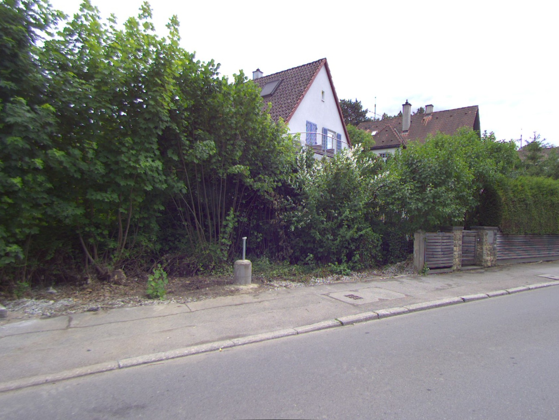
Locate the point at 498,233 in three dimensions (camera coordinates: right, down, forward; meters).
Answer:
(7.36, 0.77, 11.59)

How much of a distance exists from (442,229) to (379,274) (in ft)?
8.85

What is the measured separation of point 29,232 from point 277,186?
6.25 m

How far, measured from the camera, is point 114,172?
273 inches

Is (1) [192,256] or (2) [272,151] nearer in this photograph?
(1) [192,256]

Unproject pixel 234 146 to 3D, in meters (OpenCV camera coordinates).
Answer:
(-1.13, -1.53, 8.68)

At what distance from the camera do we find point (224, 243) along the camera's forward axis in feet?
29.0

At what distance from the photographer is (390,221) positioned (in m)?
10.5

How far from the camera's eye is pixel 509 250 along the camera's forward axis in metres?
12.0

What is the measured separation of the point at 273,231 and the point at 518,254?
9.05m

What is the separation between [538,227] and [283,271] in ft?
34.5

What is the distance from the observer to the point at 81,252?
7157mm

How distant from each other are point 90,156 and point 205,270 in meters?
3.58

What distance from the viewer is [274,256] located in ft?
33.9

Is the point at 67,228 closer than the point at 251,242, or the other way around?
the point at 67,228

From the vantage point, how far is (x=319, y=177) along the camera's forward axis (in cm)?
986

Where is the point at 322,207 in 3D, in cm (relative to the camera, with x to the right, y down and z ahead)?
(125, -6, 987)

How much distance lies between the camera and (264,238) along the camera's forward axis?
10.8 metres

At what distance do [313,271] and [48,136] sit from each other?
645 centimetres

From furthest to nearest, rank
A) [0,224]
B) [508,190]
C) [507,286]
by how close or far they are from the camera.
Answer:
1. [508,190]
2. [507,286]
3. [0,224]

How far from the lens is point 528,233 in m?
12.8

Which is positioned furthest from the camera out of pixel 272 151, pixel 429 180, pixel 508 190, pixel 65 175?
pixel 508 190

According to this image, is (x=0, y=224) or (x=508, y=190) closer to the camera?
(x=0, y=224)
